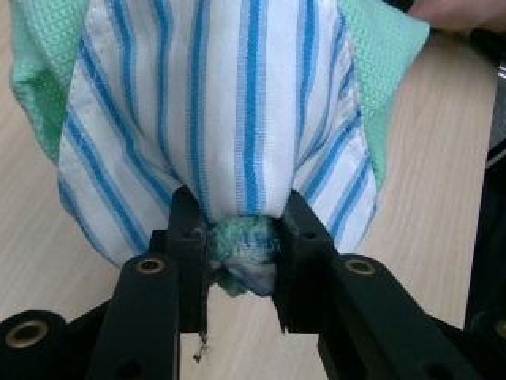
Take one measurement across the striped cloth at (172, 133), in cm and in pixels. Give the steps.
Physical span: about 8.8 cm
Edges: (62, 133), (362, 133)
Span in the image = 362 - 62 = 300 px
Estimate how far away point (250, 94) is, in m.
0.08
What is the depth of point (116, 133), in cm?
10.3
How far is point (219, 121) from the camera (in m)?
0.08
